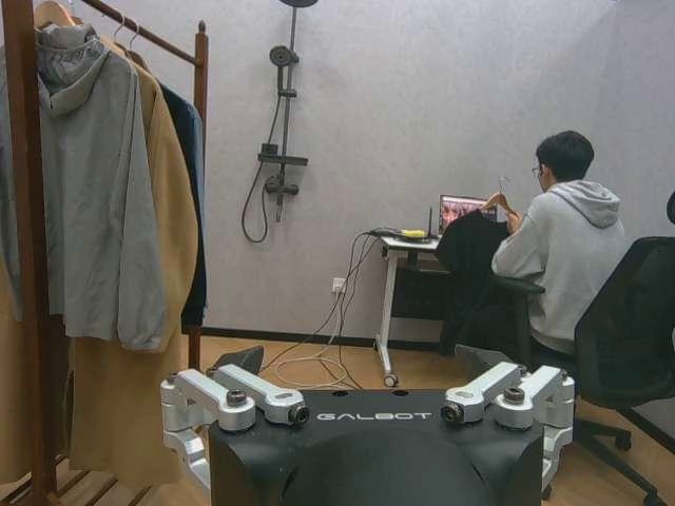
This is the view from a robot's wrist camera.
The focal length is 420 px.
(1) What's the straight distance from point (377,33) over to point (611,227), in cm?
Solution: 160.9 cm
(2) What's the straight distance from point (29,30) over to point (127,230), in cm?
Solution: 44.1 cm
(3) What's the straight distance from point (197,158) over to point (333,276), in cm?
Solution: 154.0 cm
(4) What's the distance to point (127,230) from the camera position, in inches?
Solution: 35.2 in
